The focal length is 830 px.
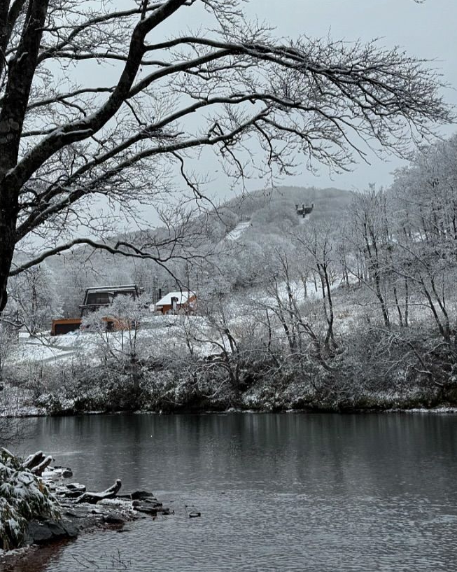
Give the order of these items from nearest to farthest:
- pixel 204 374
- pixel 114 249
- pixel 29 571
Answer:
1. pixel 29 571
2. pixel 114 249
3. pixel 204 374

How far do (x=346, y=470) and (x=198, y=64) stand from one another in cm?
1229

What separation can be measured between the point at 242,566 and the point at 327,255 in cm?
4404

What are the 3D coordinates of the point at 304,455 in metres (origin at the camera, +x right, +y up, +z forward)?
(2.19, -4.94, 24.32)

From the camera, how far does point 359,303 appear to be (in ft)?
180

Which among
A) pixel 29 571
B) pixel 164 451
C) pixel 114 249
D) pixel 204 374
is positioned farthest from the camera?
pixel 204 374

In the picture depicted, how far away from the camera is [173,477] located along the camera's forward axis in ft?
67.9

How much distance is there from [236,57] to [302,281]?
43172 millimetres

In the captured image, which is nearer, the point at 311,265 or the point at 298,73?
the point at 298,73

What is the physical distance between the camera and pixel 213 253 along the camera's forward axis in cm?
1414

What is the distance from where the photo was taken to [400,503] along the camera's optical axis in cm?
1556

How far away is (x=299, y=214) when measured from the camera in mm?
58957

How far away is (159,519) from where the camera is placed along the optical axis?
1467 cm

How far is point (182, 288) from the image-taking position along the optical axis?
1503 centimetres

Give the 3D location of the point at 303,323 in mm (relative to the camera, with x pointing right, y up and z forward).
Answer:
(4292, -2170, 48579)

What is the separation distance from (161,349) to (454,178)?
21.4 metres

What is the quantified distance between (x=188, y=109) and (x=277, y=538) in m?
6.53

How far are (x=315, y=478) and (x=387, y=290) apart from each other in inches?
1308

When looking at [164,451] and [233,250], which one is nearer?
[164,451]

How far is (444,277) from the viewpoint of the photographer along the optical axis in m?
46.6

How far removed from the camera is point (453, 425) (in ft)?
104

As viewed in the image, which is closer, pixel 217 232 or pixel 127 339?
pixel 217 232

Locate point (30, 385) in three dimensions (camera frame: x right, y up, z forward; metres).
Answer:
(-12.45, -6.25, 51.13)
